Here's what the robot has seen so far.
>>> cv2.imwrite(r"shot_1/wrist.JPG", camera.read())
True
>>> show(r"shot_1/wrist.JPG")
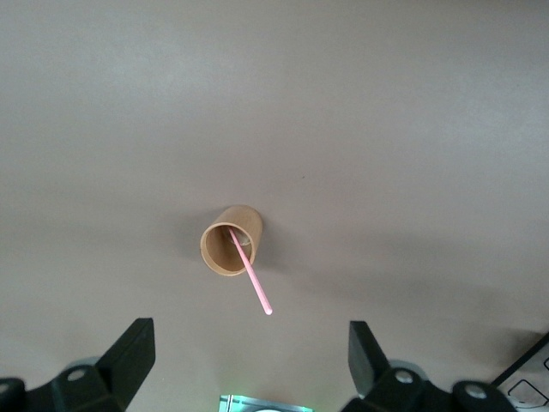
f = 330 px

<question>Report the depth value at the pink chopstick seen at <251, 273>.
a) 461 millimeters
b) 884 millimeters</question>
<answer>a) 461 millimeters</answer>
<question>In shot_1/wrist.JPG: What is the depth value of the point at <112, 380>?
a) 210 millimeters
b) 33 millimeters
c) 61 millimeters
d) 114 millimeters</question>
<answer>d) 114 millimeters</answer>
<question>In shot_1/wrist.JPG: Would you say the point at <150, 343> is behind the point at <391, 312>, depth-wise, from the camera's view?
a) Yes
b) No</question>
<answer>b) No</answer>
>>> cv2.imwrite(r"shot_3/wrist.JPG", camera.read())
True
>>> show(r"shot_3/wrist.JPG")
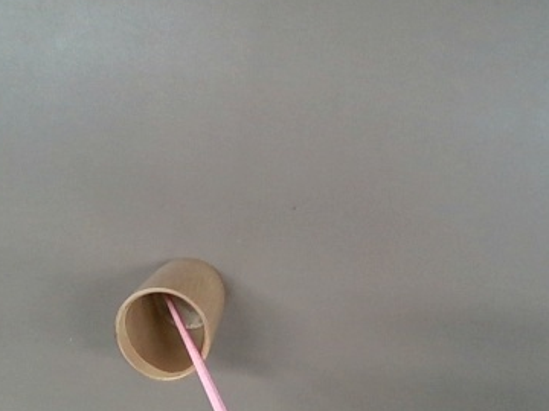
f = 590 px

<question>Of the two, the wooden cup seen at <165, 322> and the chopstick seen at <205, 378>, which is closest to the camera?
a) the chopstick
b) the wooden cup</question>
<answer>a) the chopstick</answer>
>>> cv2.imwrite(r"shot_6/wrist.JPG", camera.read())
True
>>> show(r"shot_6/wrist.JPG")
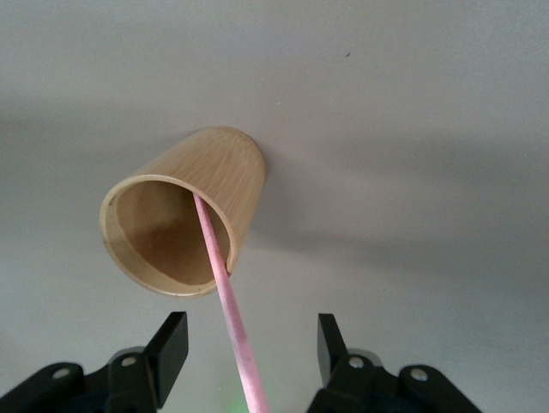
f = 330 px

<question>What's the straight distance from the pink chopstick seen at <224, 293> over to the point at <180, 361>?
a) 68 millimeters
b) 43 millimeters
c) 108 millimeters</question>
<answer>b) 43 millimeters</answer>
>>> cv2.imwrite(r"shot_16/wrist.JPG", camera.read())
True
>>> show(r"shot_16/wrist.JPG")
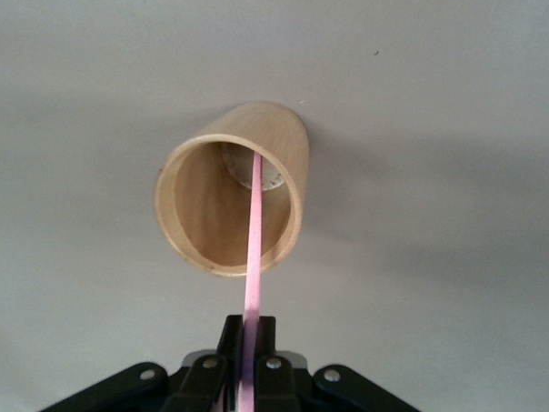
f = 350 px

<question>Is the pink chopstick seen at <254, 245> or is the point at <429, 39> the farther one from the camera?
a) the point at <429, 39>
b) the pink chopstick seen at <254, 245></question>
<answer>a) the point at <429, 39></answer>
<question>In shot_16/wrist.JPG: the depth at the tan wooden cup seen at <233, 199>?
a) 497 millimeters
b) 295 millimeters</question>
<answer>b) 295 millimeters</answer>
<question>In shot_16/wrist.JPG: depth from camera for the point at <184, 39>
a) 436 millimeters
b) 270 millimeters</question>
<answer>b) 270 millimeters</answer>
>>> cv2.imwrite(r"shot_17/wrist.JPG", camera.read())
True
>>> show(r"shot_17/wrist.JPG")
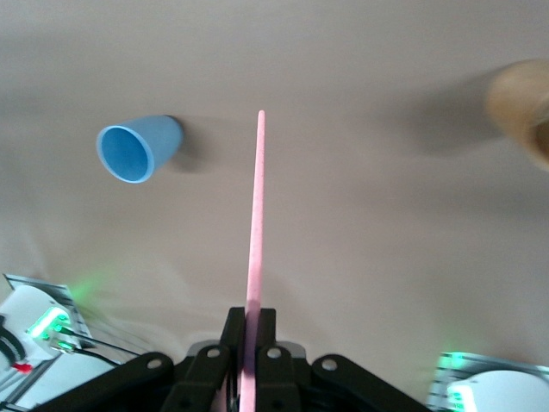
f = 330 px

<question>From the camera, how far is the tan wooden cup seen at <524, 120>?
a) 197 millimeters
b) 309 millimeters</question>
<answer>b) 309 millimeters</answer>
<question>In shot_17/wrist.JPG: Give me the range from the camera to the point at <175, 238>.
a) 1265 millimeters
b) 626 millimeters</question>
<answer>b) 626 millimeters</answer>
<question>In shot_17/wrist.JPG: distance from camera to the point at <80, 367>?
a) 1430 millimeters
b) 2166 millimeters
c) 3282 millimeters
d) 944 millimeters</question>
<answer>d) 944 millimeters</answer>
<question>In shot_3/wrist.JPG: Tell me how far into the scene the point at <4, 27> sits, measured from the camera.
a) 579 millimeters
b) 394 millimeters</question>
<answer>a) 579 millimeters</answer>
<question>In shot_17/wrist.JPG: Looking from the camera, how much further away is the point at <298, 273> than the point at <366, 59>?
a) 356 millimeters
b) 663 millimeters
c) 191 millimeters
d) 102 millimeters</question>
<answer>c) 191 millimeters</answer>
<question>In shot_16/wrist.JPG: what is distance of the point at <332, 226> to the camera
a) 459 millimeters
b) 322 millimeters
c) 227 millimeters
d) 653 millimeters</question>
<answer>b) 322 millimeters</answer>
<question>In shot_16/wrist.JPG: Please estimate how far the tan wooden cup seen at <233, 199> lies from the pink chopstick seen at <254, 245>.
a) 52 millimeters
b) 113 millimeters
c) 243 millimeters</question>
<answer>b) 113 millimeters</answer>
